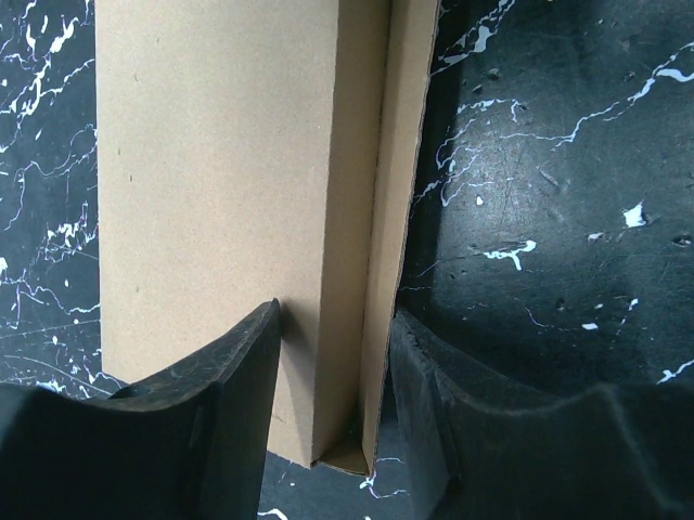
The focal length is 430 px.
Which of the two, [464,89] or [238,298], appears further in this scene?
[238,298]

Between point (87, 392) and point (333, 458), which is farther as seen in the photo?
point (87, 392)

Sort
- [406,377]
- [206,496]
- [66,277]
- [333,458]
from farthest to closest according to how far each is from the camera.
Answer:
[66,277] > [333,458] > [406,377] > [206,496]

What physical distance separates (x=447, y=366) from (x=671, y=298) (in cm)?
7.4

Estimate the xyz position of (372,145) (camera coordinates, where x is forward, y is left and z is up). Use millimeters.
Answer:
(149, -12, 41)

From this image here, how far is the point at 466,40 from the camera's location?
0.449 ft

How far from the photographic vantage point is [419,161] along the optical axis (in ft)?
0.49

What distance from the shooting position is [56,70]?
26.5cm

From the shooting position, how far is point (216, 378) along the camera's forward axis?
0.08m

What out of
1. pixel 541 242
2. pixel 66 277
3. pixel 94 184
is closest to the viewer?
pixel 541 242

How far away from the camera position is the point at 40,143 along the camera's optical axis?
285mm

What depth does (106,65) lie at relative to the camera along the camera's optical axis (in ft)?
0.62

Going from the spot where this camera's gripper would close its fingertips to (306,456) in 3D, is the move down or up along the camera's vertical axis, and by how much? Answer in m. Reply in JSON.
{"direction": "down", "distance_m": 0.051}

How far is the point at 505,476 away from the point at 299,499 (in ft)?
0.55

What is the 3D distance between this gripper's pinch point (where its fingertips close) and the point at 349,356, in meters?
0.02

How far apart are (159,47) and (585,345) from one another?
18.9 centimetres

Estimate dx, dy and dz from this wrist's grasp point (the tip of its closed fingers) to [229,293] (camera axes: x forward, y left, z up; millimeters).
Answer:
(13, 40, 7)

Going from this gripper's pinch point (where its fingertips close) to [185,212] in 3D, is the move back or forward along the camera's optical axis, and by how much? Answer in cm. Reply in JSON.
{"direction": "forward", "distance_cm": 2.0}

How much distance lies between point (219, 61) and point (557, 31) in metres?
0.11

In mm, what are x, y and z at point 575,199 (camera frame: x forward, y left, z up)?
(126, -70, 19)

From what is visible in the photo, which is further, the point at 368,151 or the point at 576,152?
the point at 368,151

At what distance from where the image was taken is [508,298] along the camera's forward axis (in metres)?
0.14

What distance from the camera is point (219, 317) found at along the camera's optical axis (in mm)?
167

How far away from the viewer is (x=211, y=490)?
0.07 metres

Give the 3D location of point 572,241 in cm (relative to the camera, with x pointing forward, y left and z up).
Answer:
(12.7, -7.0, 0.7)

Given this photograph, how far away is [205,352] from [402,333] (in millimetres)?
52

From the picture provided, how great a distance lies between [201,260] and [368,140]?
0.260 feet
